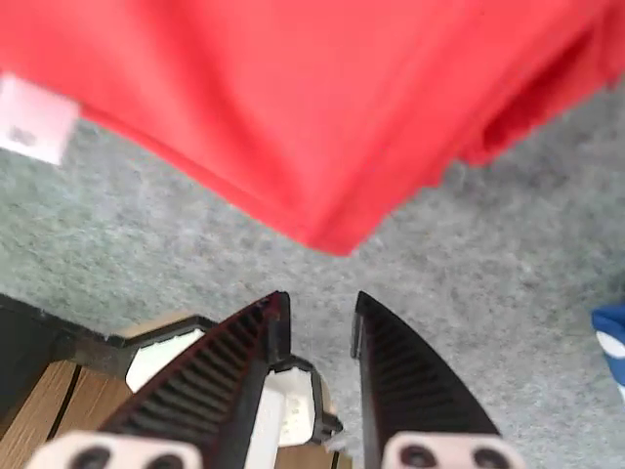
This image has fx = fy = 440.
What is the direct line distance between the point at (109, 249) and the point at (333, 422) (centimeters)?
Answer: 17.1
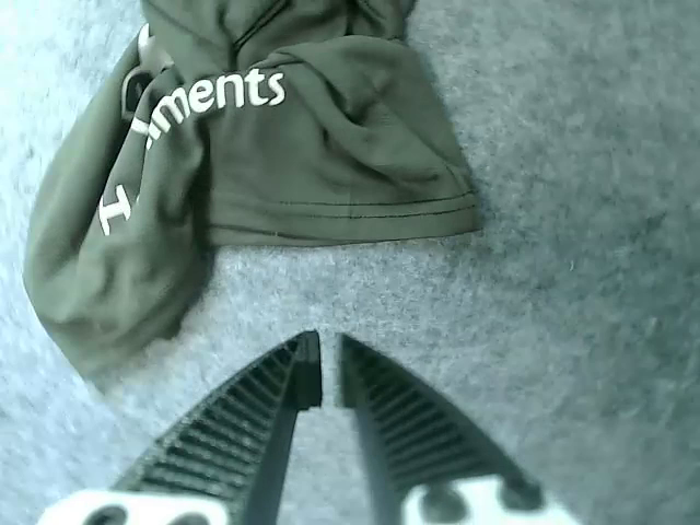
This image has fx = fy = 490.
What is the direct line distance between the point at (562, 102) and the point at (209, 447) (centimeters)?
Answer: 22.3
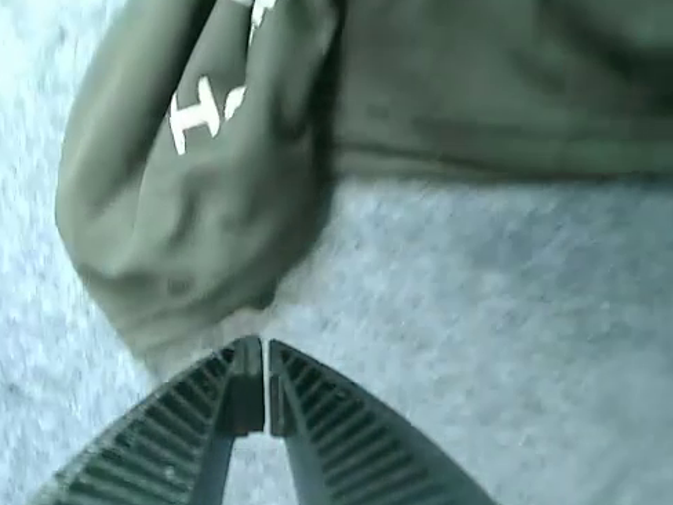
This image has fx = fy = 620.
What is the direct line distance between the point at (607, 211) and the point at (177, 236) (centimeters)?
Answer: 13.5
